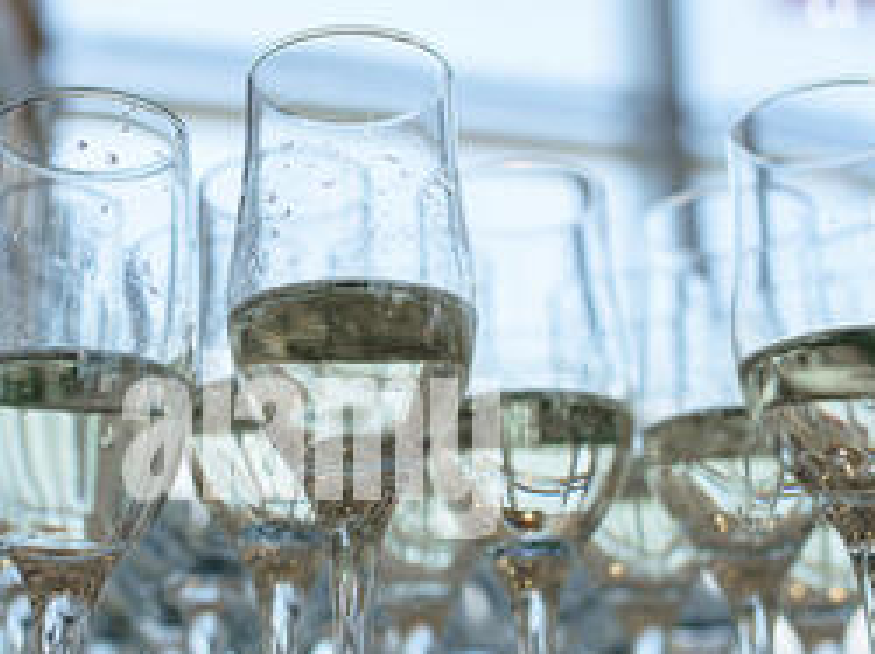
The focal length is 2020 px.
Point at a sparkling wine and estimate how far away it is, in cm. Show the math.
Pixel: (351, 375)
Edge pixels: (337, 522), (362, 281)
Apparent span = √((362 - 337)² + (522 - 281)²) = 242 px
Actual span ≈ 5.7 cm
Distance from the camera = focal length · actual span / apparent span = 2020 · 5.7 / 242 = 47.6 cm
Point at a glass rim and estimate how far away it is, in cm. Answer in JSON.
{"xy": [841, 155], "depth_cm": 50.7}
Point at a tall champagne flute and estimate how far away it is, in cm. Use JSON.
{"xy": [351, 344], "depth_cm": 47.5}
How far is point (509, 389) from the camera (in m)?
0.530
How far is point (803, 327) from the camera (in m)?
0.491
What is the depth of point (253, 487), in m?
0.508
